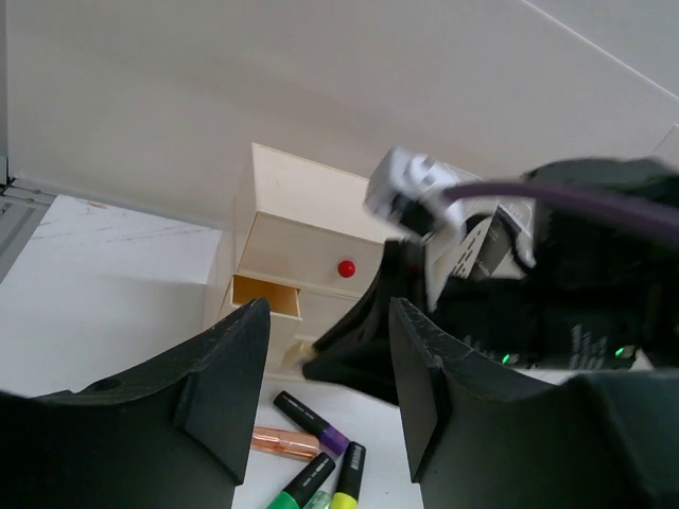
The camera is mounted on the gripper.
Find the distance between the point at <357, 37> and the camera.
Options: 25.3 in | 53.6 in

25.3 in

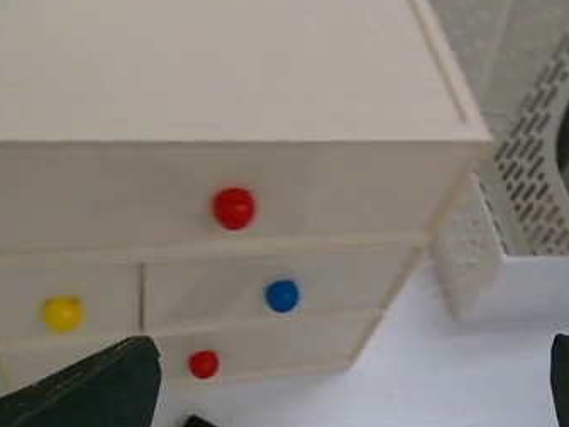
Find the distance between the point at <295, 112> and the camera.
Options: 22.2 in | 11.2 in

11.2 in

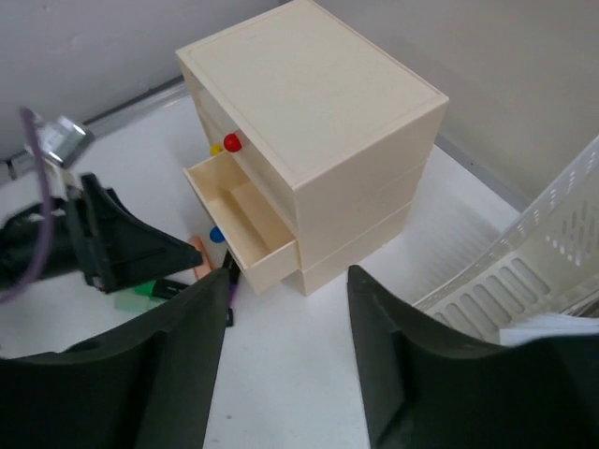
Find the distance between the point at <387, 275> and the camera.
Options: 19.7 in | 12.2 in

19.7 in

